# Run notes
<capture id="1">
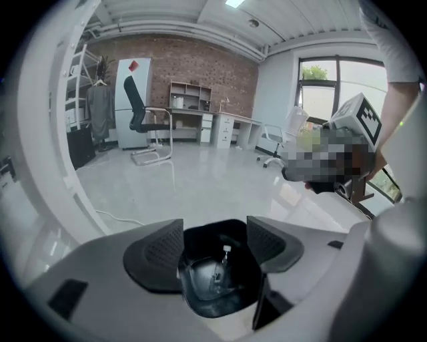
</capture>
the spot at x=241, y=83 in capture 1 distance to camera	2.14 m
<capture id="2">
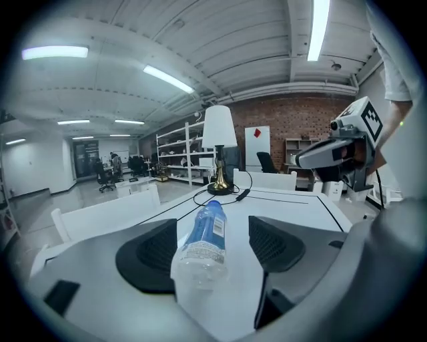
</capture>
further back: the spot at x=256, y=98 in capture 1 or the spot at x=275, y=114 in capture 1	The spot at x=256, y=98 in capture 1
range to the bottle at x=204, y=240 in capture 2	0.12 m
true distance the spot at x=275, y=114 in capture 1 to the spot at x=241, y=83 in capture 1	1.24 m
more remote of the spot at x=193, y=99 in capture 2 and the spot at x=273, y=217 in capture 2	The spot at x=193, y=99 in capture 2
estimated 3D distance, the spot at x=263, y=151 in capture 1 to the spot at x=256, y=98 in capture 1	1.59 m
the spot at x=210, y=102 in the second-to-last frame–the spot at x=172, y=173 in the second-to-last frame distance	1.90 m
